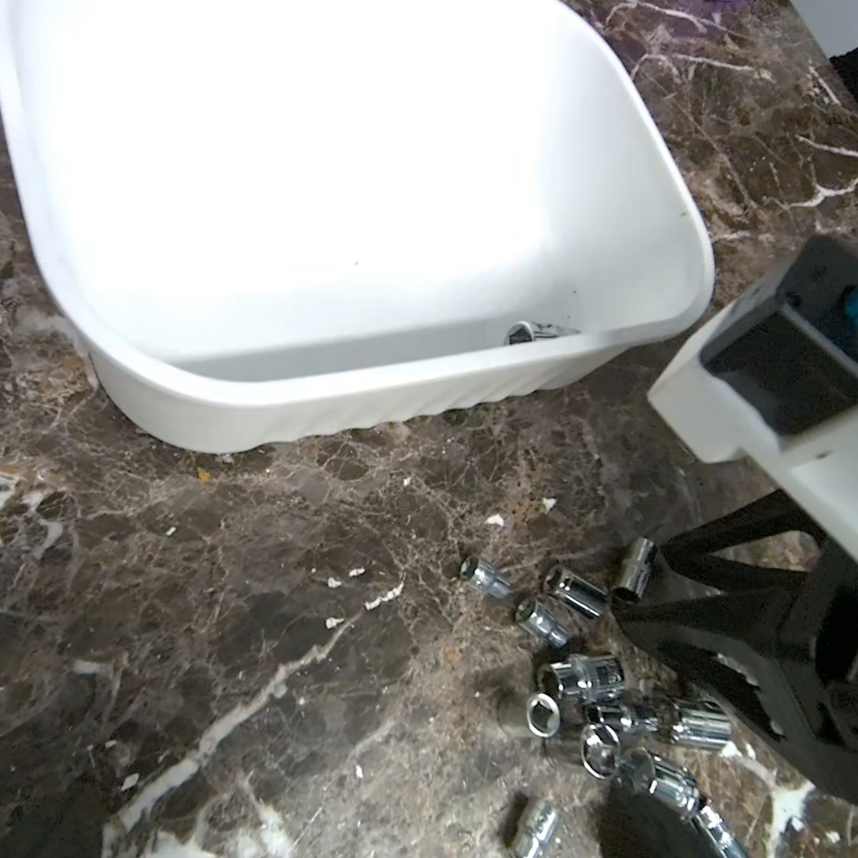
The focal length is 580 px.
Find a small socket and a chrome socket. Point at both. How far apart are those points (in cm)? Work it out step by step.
Small socket: pixel (635, 568), depth ≈ 23.7 cm
Chrome socket: pixel (532, 616), depth ≈ 22.4 cm
Gap in the image plane ≈ 4.9 cm
Depth gap = 23.7 - 22.4 = 1.3 cm
Total distance = √(gap in the image plane² + depth gap²) = √(4.9² + 1.3²) = 5.1 cm
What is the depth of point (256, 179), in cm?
24.4
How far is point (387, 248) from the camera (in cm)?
25.6
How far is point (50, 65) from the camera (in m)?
0.188
